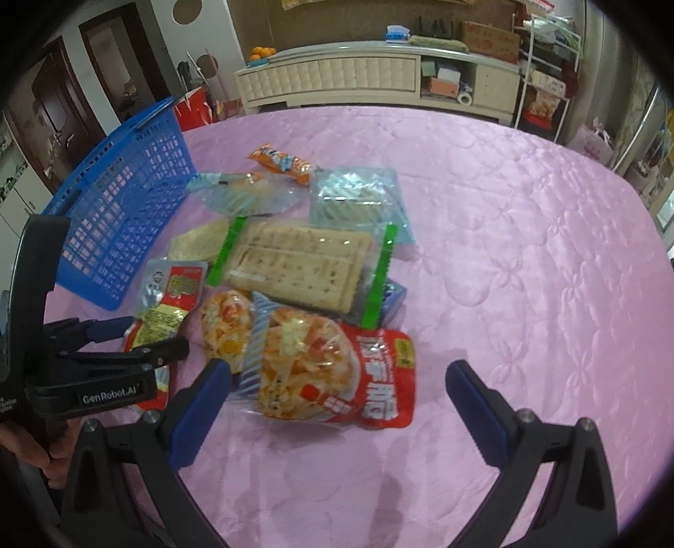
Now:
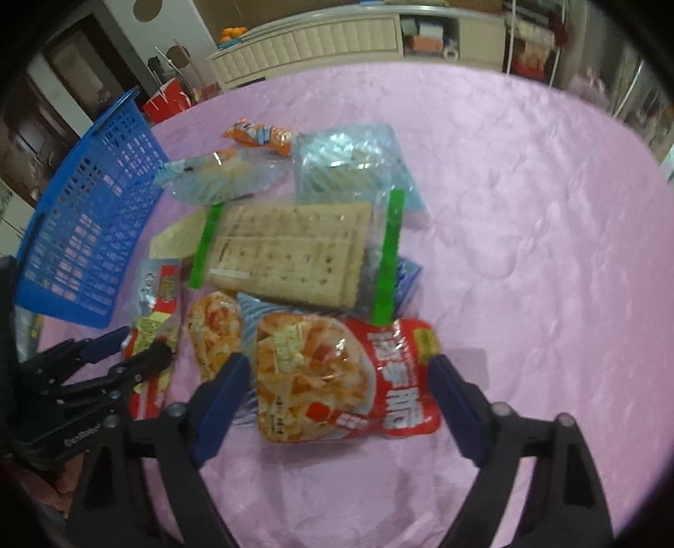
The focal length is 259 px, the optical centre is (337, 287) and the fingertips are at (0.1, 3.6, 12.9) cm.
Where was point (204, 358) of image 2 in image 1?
[213, 344]
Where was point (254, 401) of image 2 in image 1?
[254, 379]
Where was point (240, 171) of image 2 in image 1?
[265, 193]
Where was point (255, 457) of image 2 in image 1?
[249, 433]
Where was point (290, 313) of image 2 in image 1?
[297, 311]
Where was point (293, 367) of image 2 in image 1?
[295, 352]
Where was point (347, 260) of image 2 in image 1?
[347, 276]
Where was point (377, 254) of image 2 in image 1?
[370, 274]
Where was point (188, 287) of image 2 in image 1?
[205, 284]
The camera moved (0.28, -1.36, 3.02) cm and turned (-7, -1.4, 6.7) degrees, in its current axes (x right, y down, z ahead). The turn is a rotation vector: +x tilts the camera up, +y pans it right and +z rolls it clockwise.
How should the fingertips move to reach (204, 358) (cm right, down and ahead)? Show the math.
Match in image 1: (213, 344)
Lens distortion: large, but it mostly cancels out here
Corrected for the turn = (213, 344) rotated by (7, 1.4, -6.7) degrees = (229, 324)
Parallax in y = 324 − 358 = -34 px
Pixels from centre = 324 − 287 = 37 px
Depth = (focal length × move down − pixels from centre × move ahead) ÷ parallax = (259 × (-1.36) − 37 × 3.02) ÷ (-34) = (-352.24 − 111.74) ÷ (-34) = -463.98 ÷ (-34) = 13.6 cm
Right of the camera ≈ -8.0 cm
Down from the camera ≈ 4.2 cm
From the fingertips = (right, down, depth) − fingertips = (-8.0, 4.2, 13.6) − (0.1, 3.6, 12.9) = (-8.1, 0.6, 0.7) cm
Would the fingertips close on that exact spot? no
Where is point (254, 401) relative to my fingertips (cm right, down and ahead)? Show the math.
Match in image 1: (254, 379)
Lens distortion: large, but it mostly cancels out here
Corrected for the turn = (254, 379) rotated by (7, 1.4, -6.7) degrees = (273, 352)
Parallax in y = 352 − 401 = -49 px
Pixels from centre = 352 − 287 = 65 px
Depth = (focal length × move down − pixels from centre × move ahead) ÷ parallax = (259 × (-1.36) − 65 × 3.02) ÷ (-49) = (-352.24 − 196.3) ÷ (-49) = -548.54 ÷ (-49) = 11.2 cm
Right of the camera ≈ -4.0 cm
Down from the camera ≈ 5.5 cm
From the fingertips = (right, down, depth) − fingertips = (-4.0, 5.5, 11.2) − (0.1, 3.6, 12.9) = (-4.1, 1.9, -1.7) cm
Would the fingertips close on that exact spot? maybe
